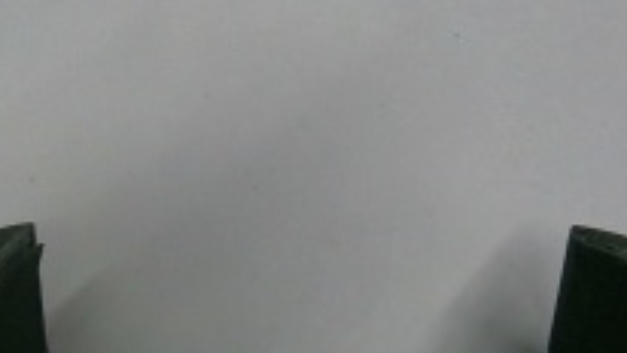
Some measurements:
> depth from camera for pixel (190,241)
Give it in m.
0.119 m.
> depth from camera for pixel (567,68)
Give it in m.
0.148 m.
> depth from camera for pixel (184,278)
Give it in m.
0.115 m.
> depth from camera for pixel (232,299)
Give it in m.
0.114 m.
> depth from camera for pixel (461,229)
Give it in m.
0.126 m.
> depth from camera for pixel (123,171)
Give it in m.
0.125 m.
